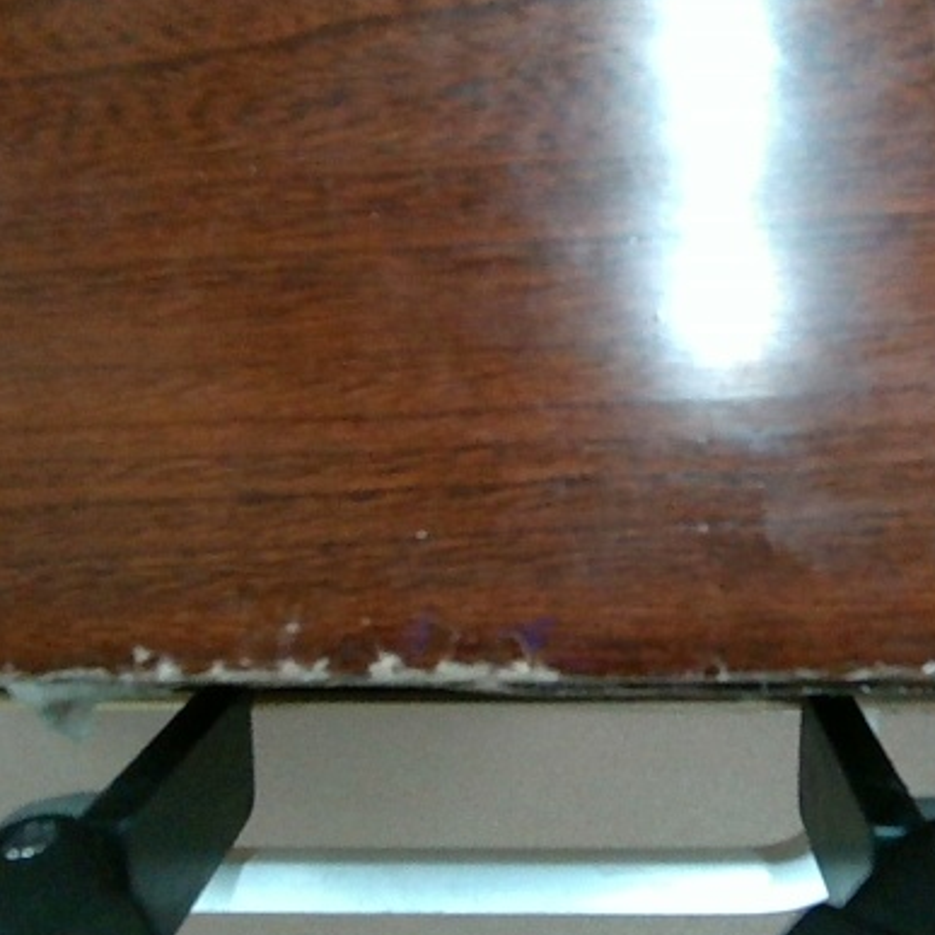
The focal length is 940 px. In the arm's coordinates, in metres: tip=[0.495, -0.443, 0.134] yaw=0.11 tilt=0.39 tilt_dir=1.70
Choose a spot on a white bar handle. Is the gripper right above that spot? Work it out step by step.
White bar handle: at (503, 880)
Going straight down, the gripper lands at: (557, 710)
Gap right in the image ≈ -0.003 m
Gap up in the image ≈ -0.022 m
Image right, in the arm's axes = (cos(yaw), sin(yaw)) = (cos(0.11), sin(0.11)) = (0.994, 0.110)
Image up, in the arm's axes = (-sin(yaw), cos(yaw)) = (-0.110, 0.994)
Move = gap right * image right + gap up * image up = -0.003 * (0.994, 0.110) + (-0.022) * (-0.110, 0.994) = (-0.001, -0.022) m
Target = tip + move = (0.495, -0.443) + (-0.001, -0.022) = (0.494, -0.465) m
Length of the move = sqrt((-0.001)^2 + (-0.022)^2) = 0.022 m
Lined up (within 0.02 m)? 0.022 >= 0.02, so no
